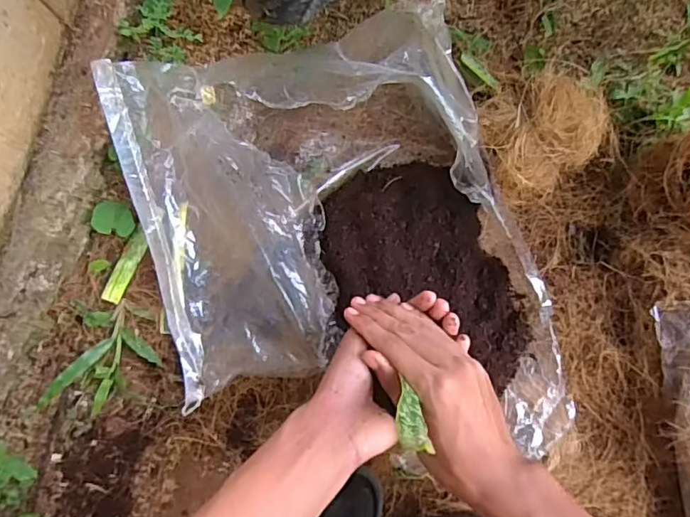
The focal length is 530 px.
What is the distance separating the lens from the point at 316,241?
531 millimetres

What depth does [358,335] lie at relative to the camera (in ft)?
1.40

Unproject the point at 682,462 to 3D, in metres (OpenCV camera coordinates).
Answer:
(0.292, 0.176, 0.470)

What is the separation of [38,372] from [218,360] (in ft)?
0.58

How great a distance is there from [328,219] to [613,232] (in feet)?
0.93

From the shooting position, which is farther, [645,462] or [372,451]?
[645,462]

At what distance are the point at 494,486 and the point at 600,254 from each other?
0.27m

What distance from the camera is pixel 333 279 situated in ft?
1.76

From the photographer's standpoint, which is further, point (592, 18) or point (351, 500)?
point (592, 18)

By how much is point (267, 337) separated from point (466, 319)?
0.20 metres

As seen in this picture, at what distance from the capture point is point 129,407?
1.773ft

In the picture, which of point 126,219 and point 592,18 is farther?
point 592,18

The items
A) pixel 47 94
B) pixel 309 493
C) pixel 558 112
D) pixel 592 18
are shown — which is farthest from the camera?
pixel 592 18

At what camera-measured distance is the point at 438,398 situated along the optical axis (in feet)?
1.27

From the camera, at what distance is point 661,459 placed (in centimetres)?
50.0

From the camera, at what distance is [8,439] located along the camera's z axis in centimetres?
52.2

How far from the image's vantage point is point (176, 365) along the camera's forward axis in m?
0.54

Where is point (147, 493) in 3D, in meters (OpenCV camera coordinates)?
(-0.193, 0.229, 0.533)

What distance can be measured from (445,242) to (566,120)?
0.531 feet

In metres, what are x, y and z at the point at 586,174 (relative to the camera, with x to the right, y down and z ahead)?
(0.244, -0.085, 0.533)

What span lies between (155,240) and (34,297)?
129mm

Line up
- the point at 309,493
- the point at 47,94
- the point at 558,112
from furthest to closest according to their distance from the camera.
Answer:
the point at 47,94, the point at 558,112, the point at 309,493

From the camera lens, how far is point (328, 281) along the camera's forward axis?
1.759 feet
